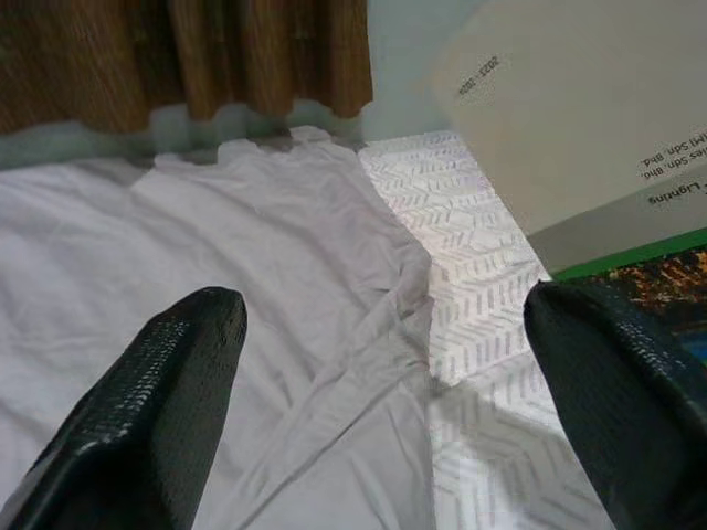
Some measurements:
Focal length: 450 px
(1) distance from camera to the spot at x=677, y=224?
Solution: 8.8 in
(2) If I drew a straight line from the spot at x=107, y=216 to the spot at x=271, y=399, how long would it be?
Solution: 18.0 in
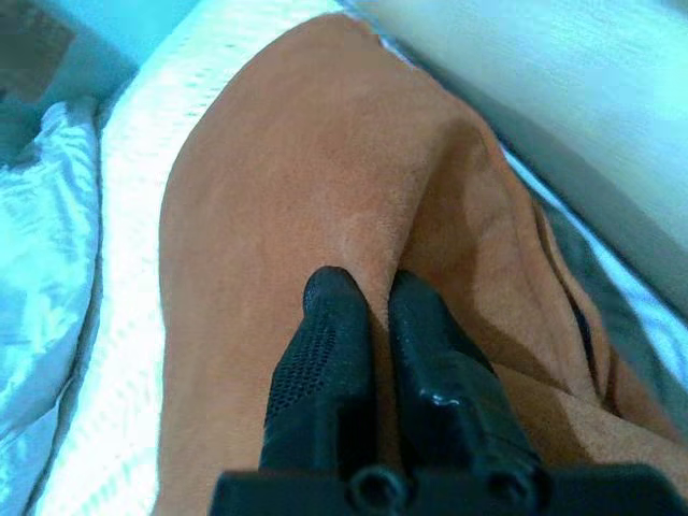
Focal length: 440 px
(3) distance from camera to the spot at x=459, y=272?
Solution: 4.8 in
(4) If I drew a straight line from the spot at x=410, y=224 to the spot at x=314, y=325, how long would it be?
Solution: 1.6 in
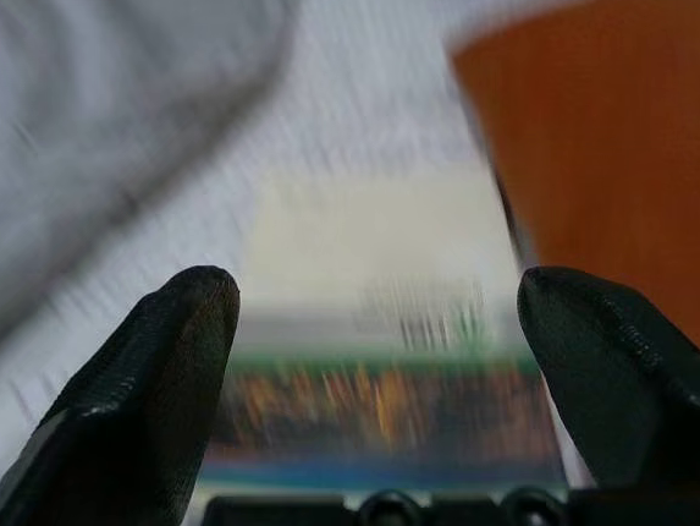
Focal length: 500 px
(5) distance from camera to the spot at x=315, y=340?
Solution: 12.1 in
(6) If I drew a straight line from the spot at x=100, y=146 to the spot at x=27, y=244, how long would it be?
Solution: 3.9 in
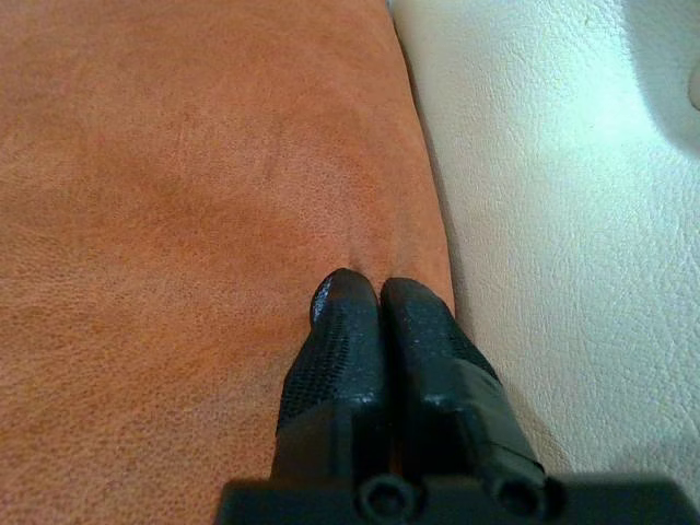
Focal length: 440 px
(7) distance from camera to the spot at x=338, y=245?
Solution: 4.3 in
(8) If I drew a straight line from the spot at x=113, y=23 to the spot at x=597, y=326, how long would it be?
Solution: 6.6 in
